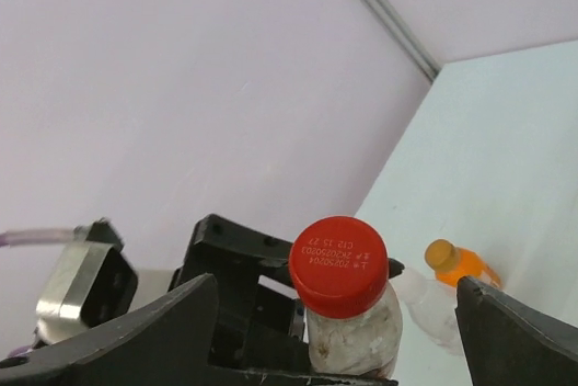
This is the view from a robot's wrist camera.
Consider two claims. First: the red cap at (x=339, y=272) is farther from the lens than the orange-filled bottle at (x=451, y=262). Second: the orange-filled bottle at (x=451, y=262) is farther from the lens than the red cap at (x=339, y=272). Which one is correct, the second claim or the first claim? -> the second claim
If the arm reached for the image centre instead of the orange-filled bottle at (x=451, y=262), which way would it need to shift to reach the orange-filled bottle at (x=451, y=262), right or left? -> right
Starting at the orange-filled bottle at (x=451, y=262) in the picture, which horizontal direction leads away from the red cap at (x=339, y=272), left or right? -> right
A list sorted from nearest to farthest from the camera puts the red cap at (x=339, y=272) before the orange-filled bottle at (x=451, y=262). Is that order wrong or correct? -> correct
